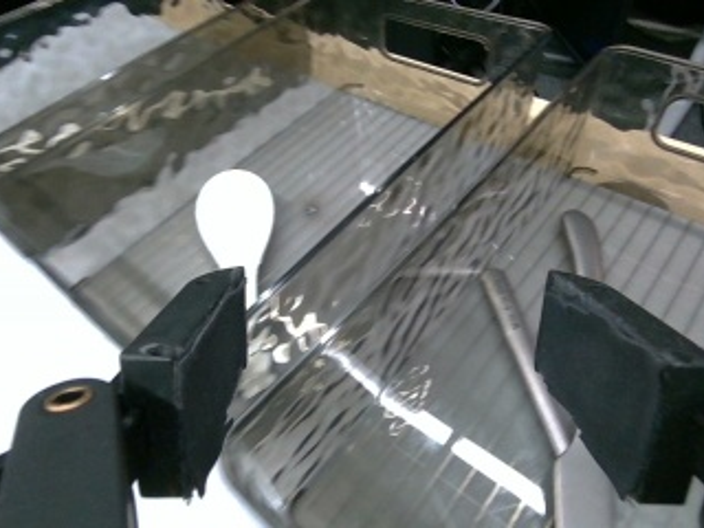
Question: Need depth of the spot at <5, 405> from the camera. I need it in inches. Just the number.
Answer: 9

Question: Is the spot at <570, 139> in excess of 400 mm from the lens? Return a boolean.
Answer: False

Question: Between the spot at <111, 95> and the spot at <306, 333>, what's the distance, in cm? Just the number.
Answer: 19

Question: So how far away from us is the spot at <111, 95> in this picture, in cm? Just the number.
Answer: 27

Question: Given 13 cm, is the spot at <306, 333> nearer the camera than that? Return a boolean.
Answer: False

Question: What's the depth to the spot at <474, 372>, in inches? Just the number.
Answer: 8

